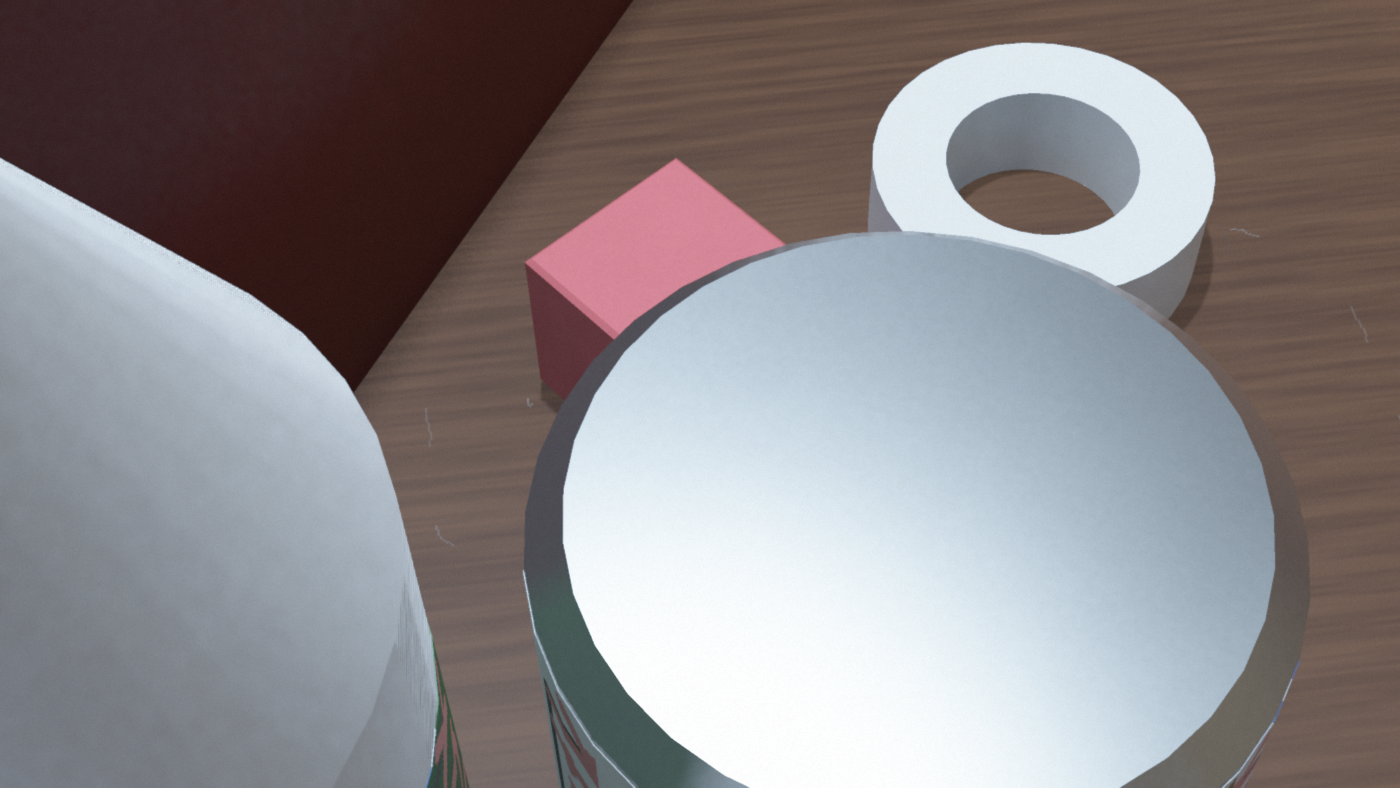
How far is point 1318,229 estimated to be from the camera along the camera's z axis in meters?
0.355

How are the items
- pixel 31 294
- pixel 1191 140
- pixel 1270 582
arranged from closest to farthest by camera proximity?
pixel 31 294, pixel 1270 582, pixel 1191 140

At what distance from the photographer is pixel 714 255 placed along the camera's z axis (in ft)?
1.027

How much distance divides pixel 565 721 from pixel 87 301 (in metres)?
0.077

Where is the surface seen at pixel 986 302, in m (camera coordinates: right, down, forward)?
(0.029, -0.009, 0.206)

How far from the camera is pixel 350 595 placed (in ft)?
0.464

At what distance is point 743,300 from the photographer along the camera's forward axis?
0.206 meters

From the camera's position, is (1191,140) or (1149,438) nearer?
(1149,438)

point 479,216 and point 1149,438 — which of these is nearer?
point 1149,438

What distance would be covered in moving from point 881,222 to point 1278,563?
0.160 m

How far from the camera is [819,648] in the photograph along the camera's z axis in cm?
18.2

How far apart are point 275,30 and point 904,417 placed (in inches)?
4.79

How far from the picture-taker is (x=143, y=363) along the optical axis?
0.129 metres

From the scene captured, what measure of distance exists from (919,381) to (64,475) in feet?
0.323

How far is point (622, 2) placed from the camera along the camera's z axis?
0.388 meters

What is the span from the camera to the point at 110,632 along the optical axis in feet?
0.407

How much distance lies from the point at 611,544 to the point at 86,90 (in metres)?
0.097

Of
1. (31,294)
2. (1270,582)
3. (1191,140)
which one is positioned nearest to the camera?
(31,294)

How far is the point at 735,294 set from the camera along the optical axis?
0.207 m

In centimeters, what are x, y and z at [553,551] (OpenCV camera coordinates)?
(-1.4, 1.5, 19.0)

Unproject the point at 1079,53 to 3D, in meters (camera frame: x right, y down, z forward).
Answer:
(0.066, -0.059, 0.355)

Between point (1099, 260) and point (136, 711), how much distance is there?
0.227m
